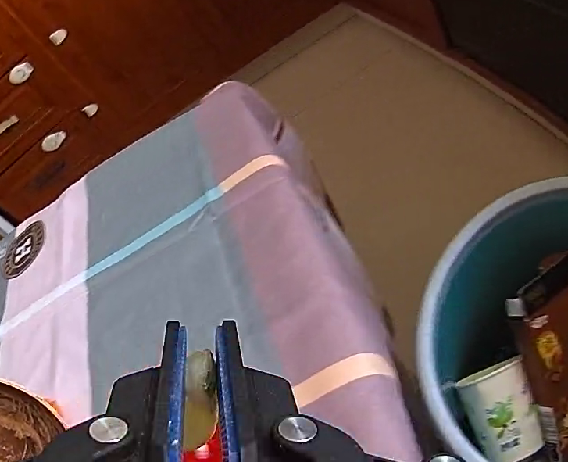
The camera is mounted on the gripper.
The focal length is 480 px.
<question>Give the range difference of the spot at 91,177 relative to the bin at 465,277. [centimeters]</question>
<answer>19.6</answer>
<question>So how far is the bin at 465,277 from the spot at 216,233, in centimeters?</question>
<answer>20.5</answer>
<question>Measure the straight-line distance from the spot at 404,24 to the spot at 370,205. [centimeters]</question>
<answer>48.8</answer>
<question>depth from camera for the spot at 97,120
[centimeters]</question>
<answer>130.1</answer>
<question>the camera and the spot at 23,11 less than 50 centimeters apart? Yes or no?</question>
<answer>no</answer>
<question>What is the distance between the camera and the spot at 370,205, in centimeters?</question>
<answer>98.8</answer>
